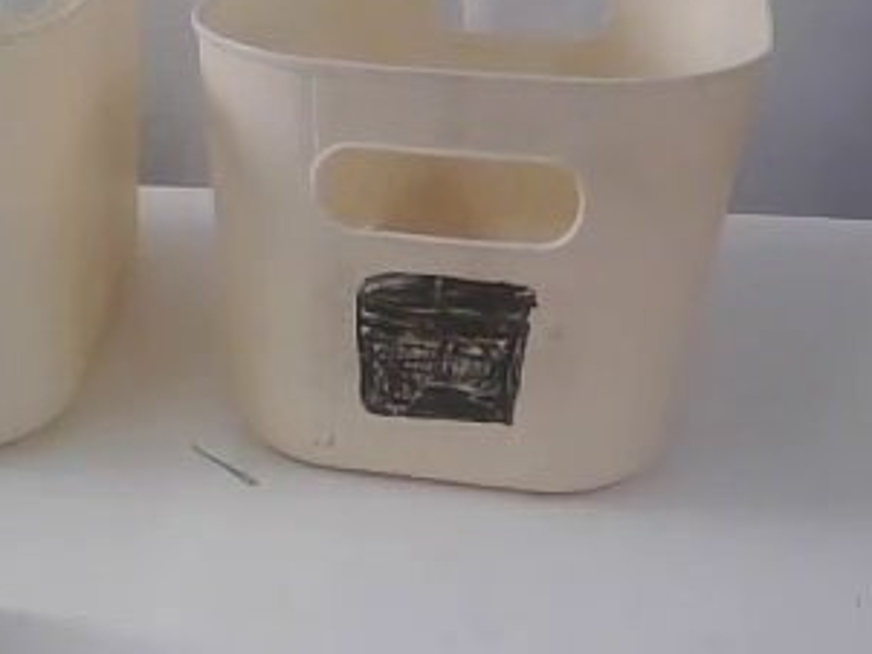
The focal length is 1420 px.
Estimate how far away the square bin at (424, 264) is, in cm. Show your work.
True span ≈ 16.9 cm
Edge pixels: (215, 187), (724, 205)
Span in the image = √((724 − 215)² + (205 − 187)²) = 509 px
Distance = focal length × true span ÷ span in the image = 1420 × 16.9 ÷ 509 = 47.1 cm
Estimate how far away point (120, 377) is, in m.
0.607
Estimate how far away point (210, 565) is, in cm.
49.1
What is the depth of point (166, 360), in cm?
62.3
